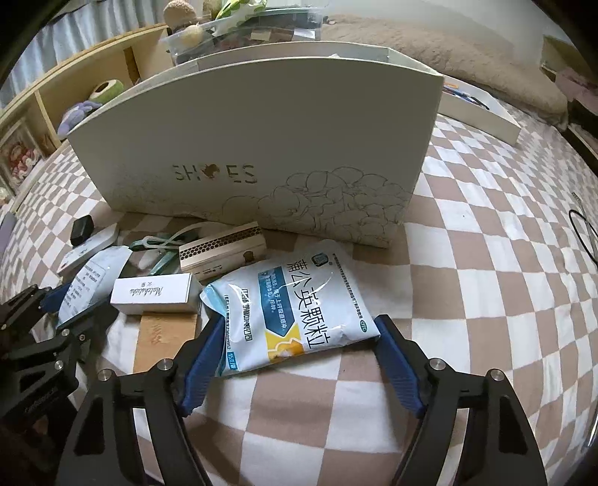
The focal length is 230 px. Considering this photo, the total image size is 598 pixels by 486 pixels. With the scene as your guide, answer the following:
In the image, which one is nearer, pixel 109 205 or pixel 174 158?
pixel 174 158

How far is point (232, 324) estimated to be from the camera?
0.111m

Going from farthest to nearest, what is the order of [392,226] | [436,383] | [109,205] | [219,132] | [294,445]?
[109,205] > [392,226] > [219,132] > [294,445] > [436,383]

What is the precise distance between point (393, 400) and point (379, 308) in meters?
0.052

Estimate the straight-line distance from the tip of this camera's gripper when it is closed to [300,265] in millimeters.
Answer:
32

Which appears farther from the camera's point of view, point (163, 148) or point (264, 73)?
point (163, 148)

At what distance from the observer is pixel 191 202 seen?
0.157 m

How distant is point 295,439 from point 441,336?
0.315 feet

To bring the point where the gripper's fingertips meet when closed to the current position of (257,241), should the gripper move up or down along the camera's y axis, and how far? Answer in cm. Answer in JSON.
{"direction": "up", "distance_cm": 4.6}

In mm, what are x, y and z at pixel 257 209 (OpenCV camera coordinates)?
(-29, -31, 148)

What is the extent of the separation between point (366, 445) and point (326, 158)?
0.467 ft

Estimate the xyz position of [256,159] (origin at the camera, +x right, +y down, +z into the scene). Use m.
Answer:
(-0.024, -0.052, 0.114)

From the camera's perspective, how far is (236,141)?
0.107 metres

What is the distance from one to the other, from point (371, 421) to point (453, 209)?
17.7 cm

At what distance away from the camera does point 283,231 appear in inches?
6.35

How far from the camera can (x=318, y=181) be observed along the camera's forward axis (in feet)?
0.390

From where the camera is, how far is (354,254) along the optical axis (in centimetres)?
14.7

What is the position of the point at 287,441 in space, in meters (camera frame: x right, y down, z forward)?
(-0.006, 0.088, 0.085)

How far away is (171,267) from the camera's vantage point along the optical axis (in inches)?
5.75

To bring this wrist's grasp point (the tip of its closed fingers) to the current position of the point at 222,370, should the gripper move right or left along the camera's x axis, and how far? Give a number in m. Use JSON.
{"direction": "left", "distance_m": 0.040}

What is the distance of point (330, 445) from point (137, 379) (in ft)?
0.295

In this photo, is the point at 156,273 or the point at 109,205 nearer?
the point at 156,273

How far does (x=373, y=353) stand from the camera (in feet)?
0.353

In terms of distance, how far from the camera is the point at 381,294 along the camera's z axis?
128mm

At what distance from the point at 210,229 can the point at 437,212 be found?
0.184 meters

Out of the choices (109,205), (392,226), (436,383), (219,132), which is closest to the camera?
(436,383)

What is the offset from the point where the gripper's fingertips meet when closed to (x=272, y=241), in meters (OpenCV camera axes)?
(-0.021, -0.047, 0.028)
